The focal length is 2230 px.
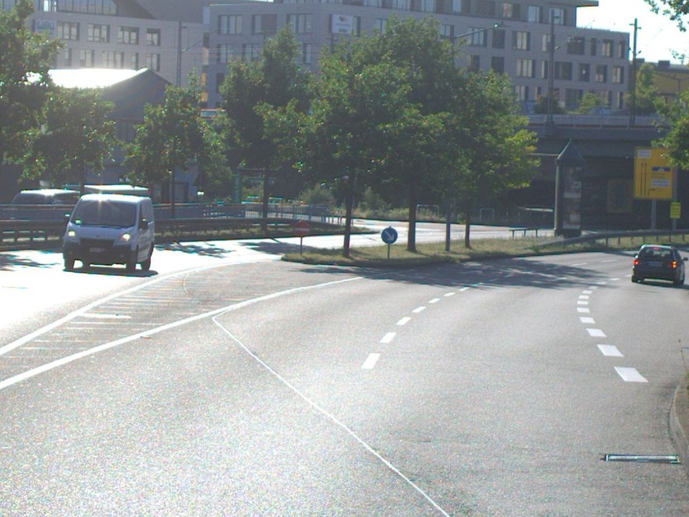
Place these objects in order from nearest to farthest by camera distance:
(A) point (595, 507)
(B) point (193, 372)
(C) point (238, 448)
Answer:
(A) point (595, 507), (C) point (238, 448), (B) point (193, 372)

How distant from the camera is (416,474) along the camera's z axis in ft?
46.2

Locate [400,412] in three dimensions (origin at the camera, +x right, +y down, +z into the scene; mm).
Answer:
(480, 1299, 18865)

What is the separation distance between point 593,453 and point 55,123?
56296 millimetres

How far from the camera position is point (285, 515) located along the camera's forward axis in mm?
11760

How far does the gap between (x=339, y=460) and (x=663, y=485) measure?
84.6 inches

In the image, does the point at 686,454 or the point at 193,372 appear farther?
the point at 193,372

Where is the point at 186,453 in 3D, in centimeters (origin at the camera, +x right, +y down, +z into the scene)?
(-105, 128, 1472)

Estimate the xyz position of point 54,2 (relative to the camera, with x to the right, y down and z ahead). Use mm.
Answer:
(-9234, -8093, 70770)

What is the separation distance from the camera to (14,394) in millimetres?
18585

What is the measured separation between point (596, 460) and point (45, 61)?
5780 cm

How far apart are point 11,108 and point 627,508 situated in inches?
2360

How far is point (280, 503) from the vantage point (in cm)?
1237

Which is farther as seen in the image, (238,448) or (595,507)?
(238,448)

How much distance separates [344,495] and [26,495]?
1.86 metres

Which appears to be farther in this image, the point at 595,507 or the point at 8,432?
the point at 8,432

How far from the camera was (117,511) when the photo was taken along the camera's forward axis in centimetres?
1153

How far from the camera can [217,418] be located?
17.4 m

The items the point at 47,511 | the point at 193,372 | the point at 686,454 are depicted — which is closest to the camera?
the point at 47,511

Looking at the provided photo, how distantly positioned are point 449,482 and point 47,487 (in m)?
2.61

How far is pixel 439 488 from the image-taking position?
44.0 ft

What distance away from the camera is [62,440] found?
15096 mm

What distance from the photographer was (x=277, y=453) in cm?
1507
